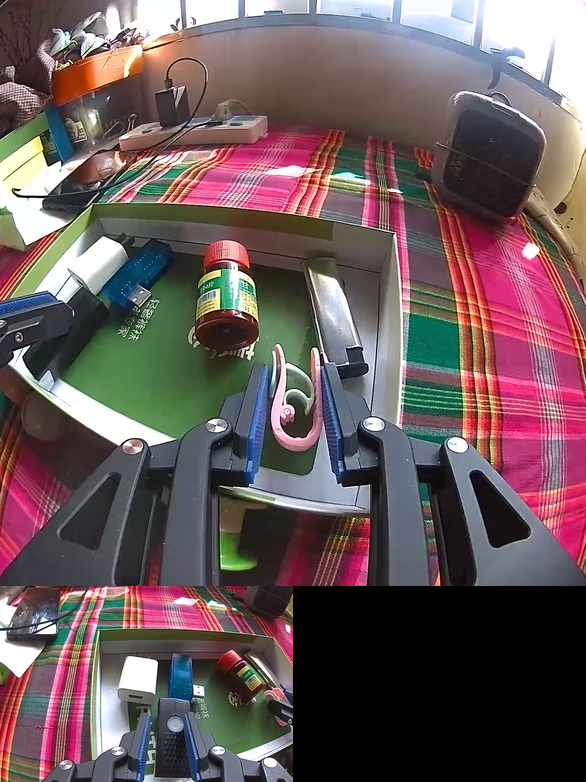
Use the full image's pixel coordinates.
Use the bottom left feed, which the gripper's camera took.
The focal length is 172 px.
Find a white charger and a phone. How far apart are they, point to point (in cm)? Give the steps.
White charger: pixel (137, 679), depth ≈ 14.9 cm
Phone: pixel (35, 614), depth ≈ 18.6 cm
Offset across the image ≈ 18.8 cm
Depth offset = 18.6 - 14.9 = 3.7 cm
Straight-line distance = √(offset across the image² + depth offset²) = √(18.8² + 3.7²) = 19.2 cm
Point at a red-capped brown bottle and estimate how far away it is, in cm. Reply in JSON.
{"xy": [242, 673], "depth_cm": 16.9}
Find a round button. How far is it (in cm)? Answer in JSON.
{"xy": [175, 724], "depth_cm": 12.8}
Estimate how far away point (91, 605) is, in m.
0.25
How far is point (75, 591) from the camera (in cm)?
27.6
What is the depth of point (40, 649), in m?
0.17
